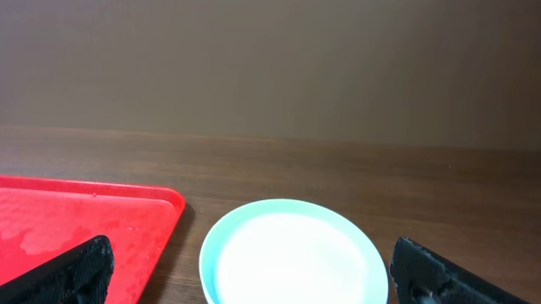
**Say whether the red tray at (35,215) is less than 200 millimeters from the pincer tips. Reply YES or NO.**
NO

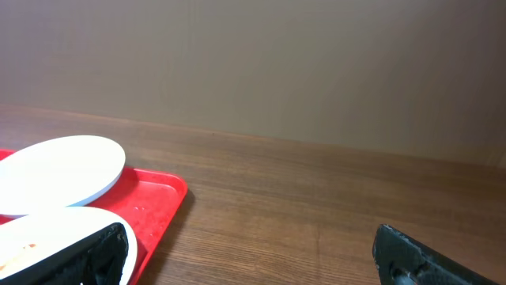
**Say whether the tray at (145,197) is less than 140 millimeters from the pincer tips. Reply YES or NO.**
NO

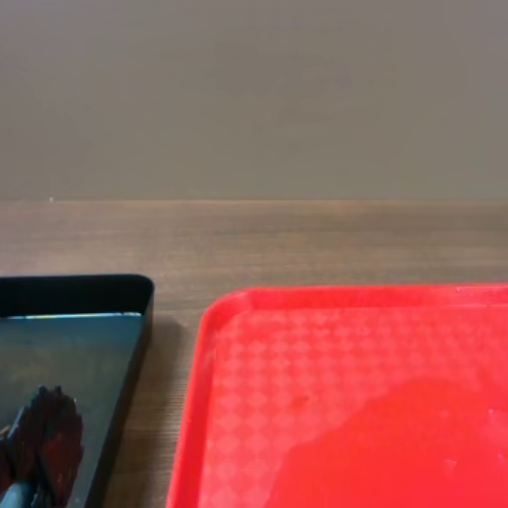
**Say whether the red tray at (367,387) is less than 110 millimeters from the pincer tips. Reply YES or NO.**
NO

